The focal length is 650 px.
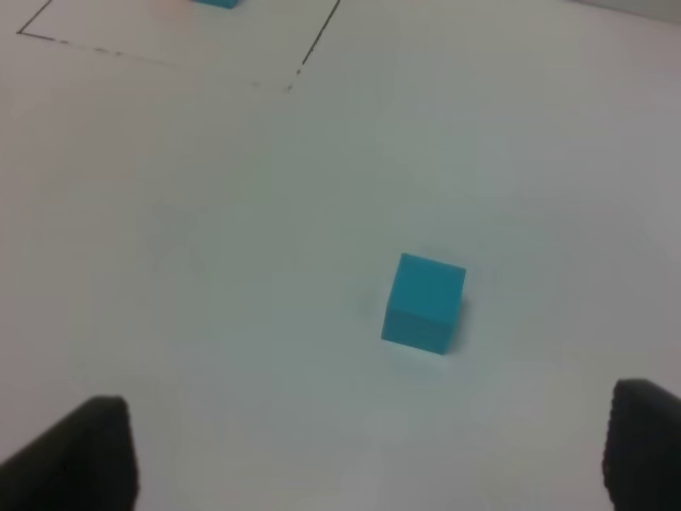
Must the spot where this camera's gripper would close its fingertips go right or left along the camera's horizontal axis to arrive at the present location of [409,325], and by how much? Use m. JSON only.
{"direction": "right", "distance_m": 0.037}

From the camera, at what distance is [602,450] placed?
36.5cm

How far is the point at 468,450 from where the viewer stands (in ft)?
1.19

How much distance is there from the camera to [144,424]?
1.188ft

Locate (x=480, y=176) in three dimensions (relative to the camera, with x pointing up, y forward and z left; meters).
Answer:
(0.061, 0.495, -0.105)

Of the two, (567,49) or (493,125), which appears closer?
(493,125)

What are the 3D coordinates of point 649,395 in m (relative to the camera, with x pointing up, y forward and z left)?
(-0.023, 0.109, -0.051)

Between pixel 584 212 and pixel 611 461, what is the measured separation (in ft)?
1.27

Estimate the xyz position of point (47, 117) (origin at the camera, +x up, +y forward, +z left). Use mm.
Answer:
(108, 511, 231)

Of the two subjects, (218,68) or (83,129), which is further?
(218,68)

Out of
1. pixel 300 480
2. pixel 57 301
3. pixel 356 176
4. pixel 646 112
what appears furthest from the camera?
pixel 646 112

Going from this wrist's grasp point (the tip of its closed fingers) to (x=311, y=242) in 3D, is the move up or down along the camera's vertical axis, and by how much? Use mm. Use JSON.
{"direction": "up", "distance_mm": 40}

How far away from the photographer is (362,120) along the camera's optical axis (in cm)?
52.8

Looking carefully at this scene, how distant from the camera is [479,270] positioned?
0.44m

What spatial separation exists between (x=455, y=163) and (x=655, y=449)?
0.41m

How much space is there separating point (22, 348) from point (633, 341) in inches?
14.67

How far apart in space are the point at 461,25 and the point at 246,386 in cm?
41.5

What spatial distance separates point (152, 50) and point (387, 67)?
206 millimetres

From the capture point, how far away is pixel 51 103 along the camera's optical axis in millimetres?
521

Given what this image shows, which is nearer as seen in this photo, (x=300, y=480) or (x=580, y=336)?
(x=300, y=480)

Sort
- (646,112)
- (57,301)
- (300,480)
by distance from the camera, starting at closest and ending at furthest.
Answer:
(300,480) → (57,301) → (646,112)

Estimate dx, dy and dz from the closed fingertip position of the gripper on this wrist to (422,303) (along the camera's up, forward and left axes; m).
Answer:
(0.002, 0.256, -0.044)

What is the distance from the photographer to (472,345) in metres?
0.40

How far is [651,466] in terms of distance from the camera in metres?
0.10

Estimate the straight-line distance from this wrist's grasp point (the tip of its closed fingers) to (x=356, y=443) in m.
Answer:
0.25

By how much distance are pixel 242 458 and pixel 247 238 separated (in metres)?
0.15

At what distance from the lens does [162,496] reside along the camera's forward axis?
339mm
